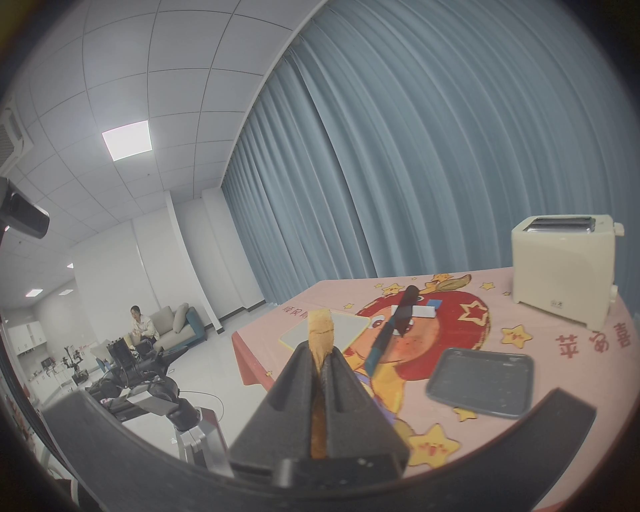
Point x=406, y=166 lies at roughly 87.9 cm from the camera.
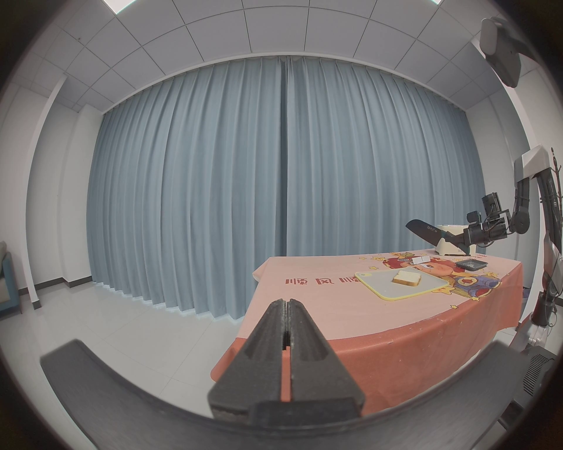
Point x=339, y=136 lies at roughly 121.1 cm from the camera.
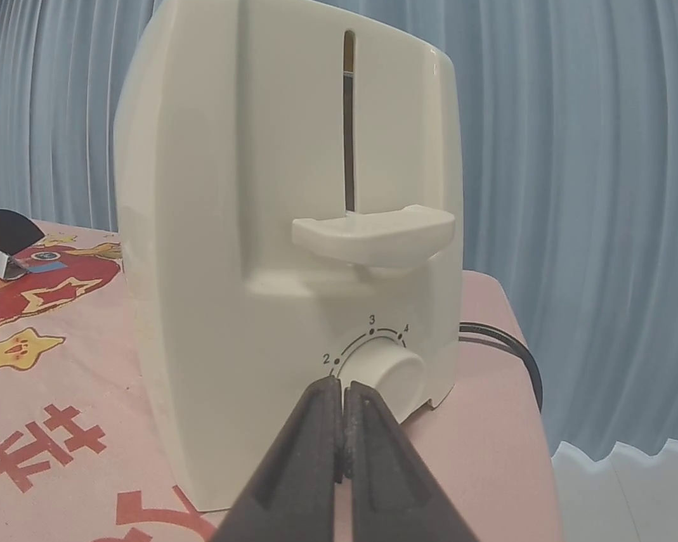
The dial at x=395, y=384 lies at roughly 10.3 cm from the camera.
